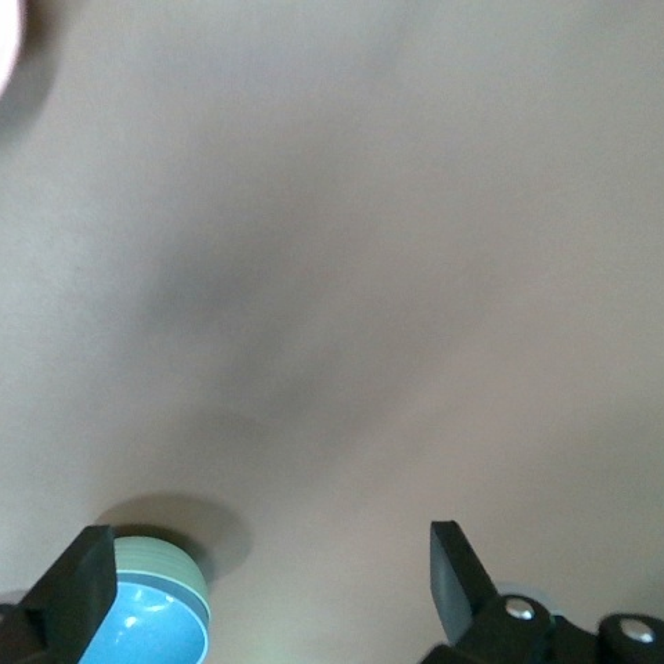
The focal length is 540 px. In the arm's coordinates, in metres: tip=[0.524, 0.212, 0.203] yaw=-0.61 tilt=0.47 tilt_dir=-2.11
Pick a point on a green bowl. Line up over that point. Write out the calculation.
Green bowl: at (166, 567)
Spot straight below the gripper: (277, 252)
Offset right in the image ≈ -0.100 m
Offset up in the image ≈ -0.252 m
Image right, in the arm's axes = (cos(yaw), sin(yaw)) = (cos(-0.61), sin(-0.61)) = (0.820, -0.573)
Image up, in the arm's axes = (-sin(yaw), cos(yaw)) = (0.573, 0.820)
Move = offset right × image right + offset up × image up = -0.100 × (0.820, -0.573) + (-0.252) × (0.573, 0.820) = (-0.226, -0.149) m
Goal = tip + move = (0.524, 0.212) + (-0.226, -0.149) = (0.298, 0.063) m
Distance to move = √((-0.226)² + (-0.149)²) = 0.271 m
Lined up before the move (within 0.02 m)? 0.271 ≥ 0.02, so no
